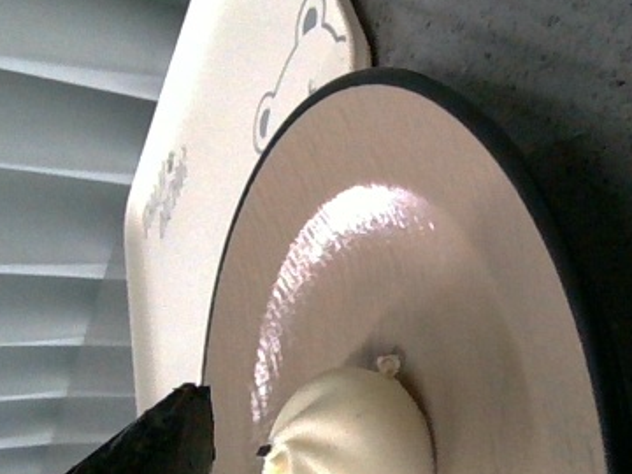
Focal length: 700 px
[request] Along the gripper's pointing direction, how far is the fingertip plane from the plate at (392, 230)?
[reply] ~11.3cm
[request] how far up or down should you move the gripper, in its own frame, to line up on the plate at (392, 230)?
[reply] Down 3.3cm
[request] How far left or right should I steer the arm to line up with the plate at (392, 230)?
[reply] Left 1.7cm
